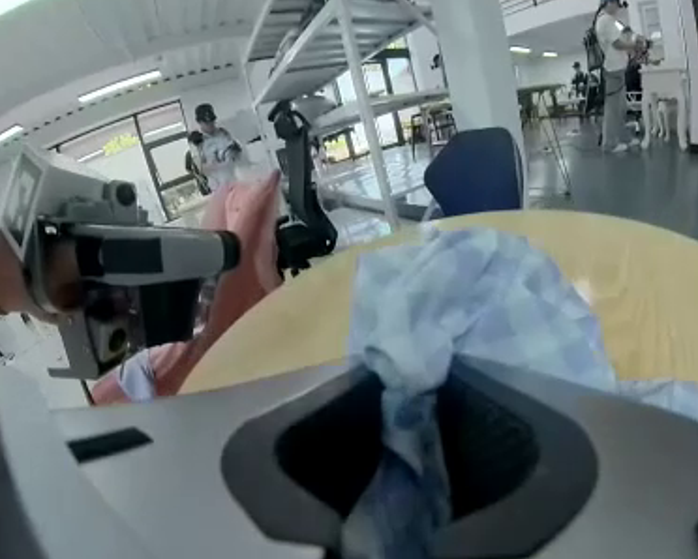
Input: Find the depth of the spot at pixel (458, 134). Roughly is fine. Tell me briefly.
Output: It's 0.96 meters away.
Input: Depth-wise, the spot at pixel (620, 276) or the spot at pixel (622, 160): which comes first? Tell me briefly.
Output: The spot at pixel (620, 276) is in front.
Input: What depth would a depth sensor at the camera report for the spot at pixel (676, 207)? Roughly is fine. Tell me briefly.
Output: About 0.80 meters from the camera.
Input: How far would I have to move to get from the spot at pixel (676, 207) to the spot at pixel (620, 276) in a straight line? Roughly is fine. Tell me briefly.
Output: Roughly 1.46 meters.
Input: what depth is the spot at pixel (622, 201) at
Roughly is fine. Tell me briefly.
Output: Somewhere near 1.05 meters.
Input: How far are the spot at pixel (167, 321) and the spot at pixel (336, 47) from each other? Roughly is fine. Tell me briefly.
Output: The distance is about 1.75 meters.
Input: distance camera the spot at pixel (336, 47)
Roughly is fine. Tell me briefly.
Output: Maybe 1.32 meters.
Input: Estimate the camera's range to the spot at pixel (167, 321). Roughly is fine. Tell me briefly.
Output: The spot at pixel (167, 321) sits about 0.19 meters away.
